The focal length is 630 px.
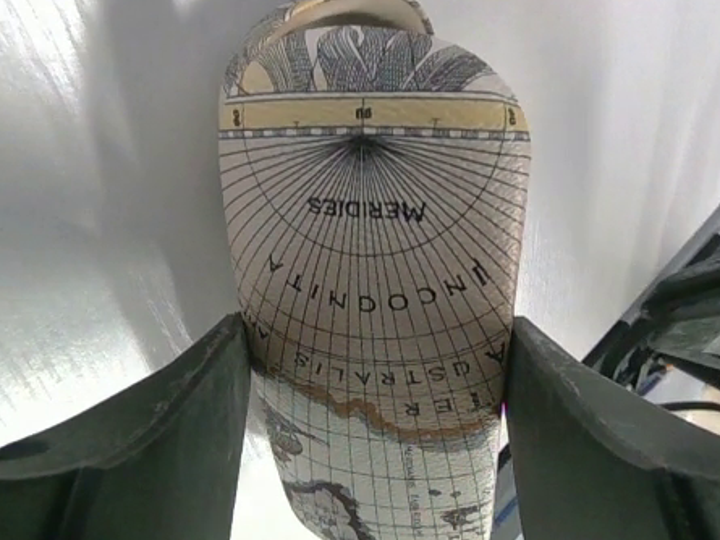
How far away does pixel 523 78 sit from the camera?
0.778 feet

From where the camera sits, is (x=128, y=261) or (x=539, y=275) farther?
(x=539, y=275)

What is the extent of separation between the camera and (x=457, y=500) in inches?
5.65

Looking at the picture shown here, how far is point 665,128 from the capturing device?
0.384 metres

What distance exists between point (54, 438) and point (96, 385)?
0.076 meters

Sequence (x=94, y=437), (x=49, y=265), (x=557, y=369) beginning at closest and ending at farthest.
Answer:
(x=94, y=437) → (x=557, y=369) → (x=49, y=265)

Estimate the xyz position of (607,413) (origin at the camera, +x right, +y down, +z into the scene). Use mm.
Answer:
(35, 20, 87)

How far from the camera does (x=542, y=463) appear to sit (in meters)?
0.107

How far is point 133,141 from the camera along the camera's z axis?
0.440 ft

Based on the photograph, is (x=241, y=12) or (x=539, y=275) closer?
(x=241, y=12)

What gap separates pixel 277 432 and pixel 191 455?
54mm

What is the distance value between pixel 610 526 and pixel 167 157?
4.48 inches

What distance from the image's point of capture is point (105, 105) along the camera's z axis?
0.127m

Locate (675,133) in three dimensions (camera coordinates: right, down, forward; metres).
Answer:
(0.207, -0.090, 0.402)

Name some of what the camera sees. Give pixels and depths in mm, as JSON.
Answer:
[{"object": "map-printed case", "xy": [374, 232], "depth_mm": 119}]

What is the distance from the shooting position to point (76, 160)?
0.128m

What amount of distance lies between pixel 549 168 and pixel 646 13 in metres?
0.094

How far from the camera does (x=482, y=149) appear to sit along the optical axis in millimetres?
110
